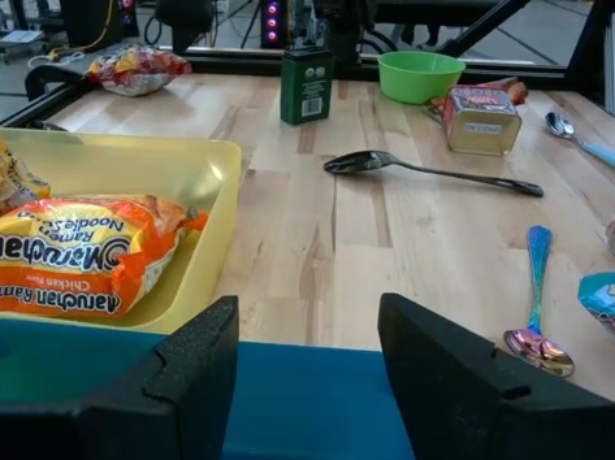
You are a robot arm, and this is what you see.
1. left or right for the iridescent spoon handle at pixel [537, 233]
right
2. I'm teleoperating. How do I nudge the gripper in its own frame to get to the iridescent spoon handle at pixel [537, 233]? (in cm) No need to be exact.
20 centimetres right, then 6 centimetres down, then 22 centimetres forward
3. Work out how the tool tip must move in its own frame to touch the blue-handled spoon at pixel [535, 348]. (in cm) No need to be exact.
14 centimetres right, then 8 centimetres down, then 10 centimetres forward
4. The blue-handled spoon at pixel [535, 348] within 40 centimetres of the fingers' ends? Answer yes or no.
yes
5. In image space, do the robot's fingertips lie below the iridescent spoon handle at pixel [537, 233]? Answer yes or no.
yes
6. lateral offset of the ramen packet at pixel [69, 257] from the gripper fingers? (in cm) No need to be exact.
12 centimetres left
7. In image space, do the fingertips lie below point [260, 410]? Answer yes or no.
no
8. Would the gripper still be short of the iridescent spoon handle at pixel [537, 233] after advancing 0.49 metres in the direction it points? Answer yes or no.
no
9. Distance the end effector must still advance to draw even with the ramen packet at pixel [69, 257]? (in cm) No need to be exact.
12 centimetres
